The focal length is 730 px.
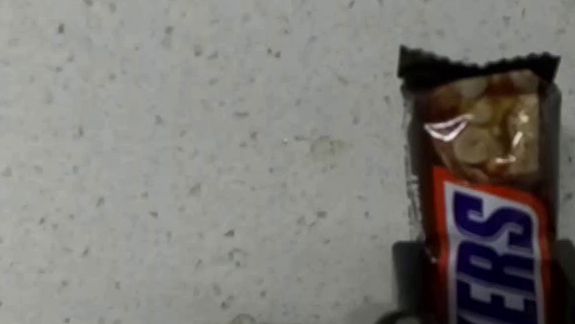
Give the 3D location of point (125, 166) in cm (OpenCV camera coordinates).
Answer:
(-4.7, 0.2, 22.1)

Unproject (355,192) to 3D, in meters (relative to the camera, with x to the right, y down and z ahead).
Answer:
(0.020, 0.009, 0.213)

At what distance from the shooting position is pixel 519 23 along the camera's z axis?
19.9 centimetres

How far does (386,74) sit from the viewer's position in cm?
20.6

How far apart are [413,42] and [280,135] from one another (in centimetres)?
4.6

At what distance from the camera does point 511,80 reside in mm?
159

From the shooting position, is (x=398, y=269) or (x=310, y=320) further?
(x=310, y=320)

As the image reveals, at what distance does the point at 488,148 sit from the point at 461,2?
0.06 meters

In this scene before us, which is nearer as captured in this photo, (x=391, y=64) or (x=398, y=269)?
(x=398, y=269)

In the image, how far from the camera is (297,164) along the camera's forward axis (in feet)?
0.70

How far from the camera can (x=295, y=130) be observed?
0.696 ft

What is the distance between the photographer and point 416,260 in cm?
15.3

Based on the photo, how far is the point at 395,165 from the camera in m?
0.21

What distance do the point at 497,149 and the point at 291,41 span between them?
0.07 m

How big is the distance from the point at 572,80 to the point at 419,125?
2.45 inches

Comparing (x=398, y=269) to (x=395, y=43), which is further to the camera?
(x=395, y=43)

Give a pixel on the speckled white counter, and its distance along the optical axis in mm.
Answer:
(8, 160), 225 mm

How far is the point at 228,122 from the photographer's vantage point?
215 millimetres
